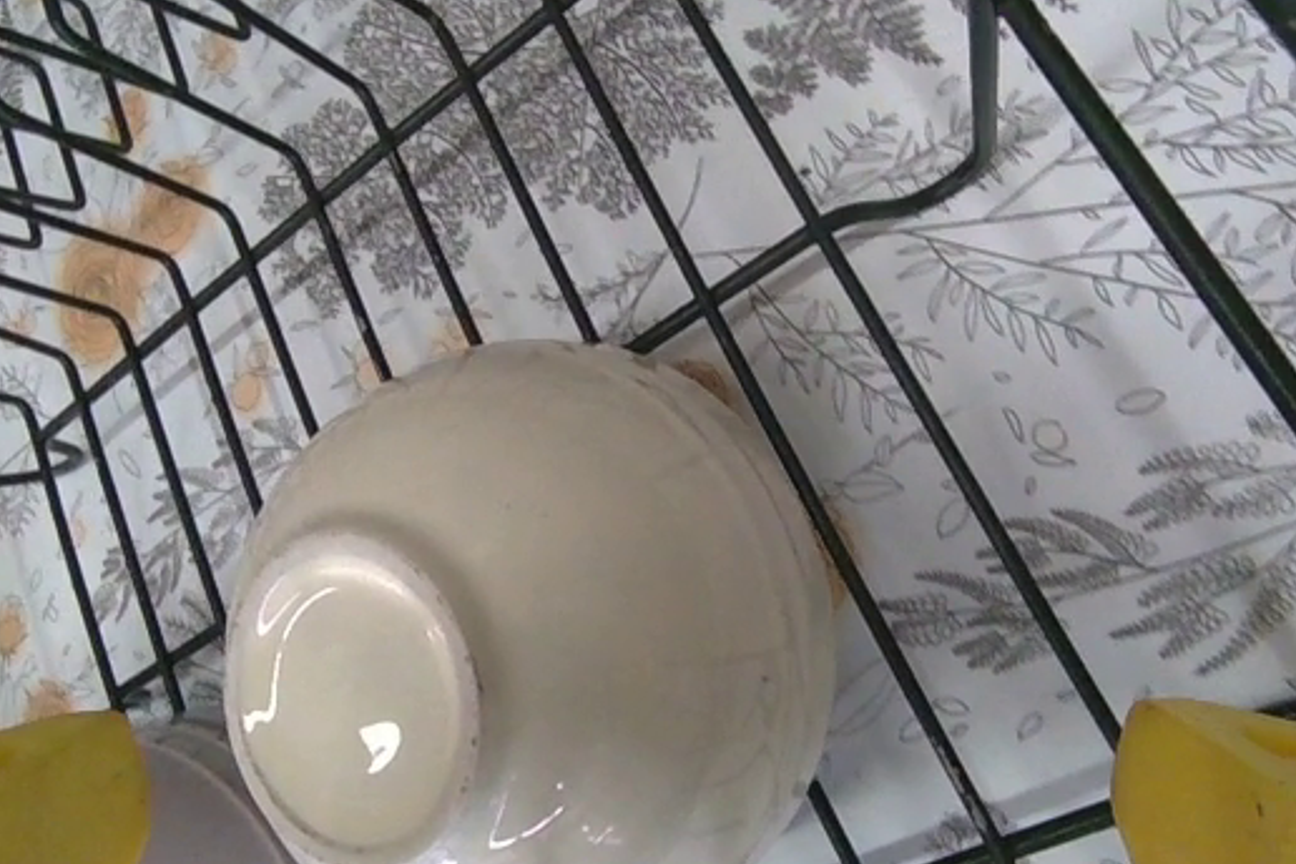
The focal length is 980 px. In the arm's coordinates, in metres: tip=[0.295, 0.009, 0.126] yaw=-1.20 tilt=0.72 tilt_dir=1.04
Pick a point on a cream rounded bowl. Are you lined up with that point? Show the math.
Cream rounded bowl: at (531, 654)
Spot straight below the gripper: (825, 651)
Gap right in the image ~ -0.024 m
Gap up in the image ~ 0.005 m
Image right, in the arm's axes = (cos(yaw), sin(yaw)) = (cos(-1.20), sin(-1.20)) = (0.362, -0.932)
Image up, in the arm's axes = (-sin(yaw), cos(yaw)) = (0.932, 0.362)
Move = gap right * image right + gap up * image up = -0.024 * (0.362, -0.932) + 0.005 * (0.932, 0.362) = (-0.004, 0.024) m
Goal = tip + move = (0.295, 0.009) + (-0.004, 0.024) = (0.291, 0.033) m
Distance to move = sqrt((-0.004)**2 + 0.024**2) = 0.024 m
Lined up (within 0.02 m)? 0.024 >= 0.02, so no
